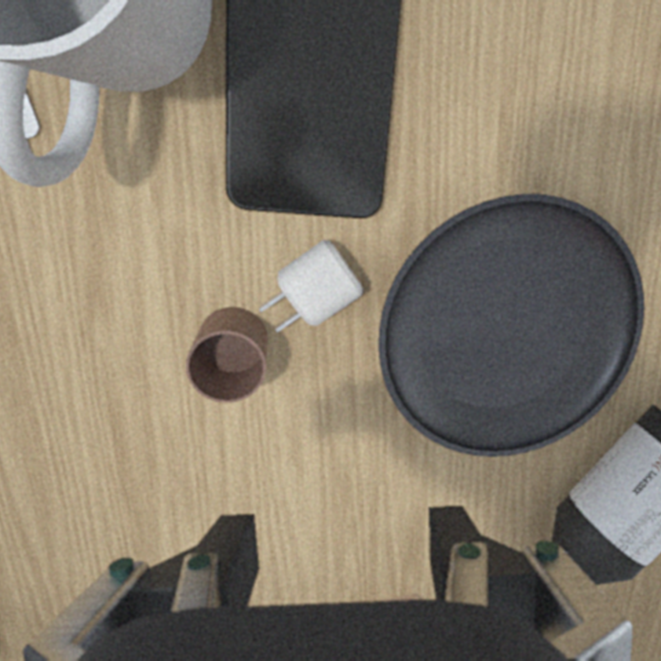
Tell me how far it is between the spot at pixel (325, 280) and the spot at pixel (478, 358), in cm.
10.4
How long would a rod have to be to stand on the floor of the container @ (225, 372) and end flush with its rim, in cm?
3.2
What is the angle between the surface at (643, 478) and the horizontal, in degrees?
56
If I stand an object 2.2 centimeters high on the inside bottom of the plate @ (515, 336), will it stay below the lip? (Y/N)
N.
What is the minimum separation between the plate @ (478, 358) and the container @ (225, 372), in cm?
5.5
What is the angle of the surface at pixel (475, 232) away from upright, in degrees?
66
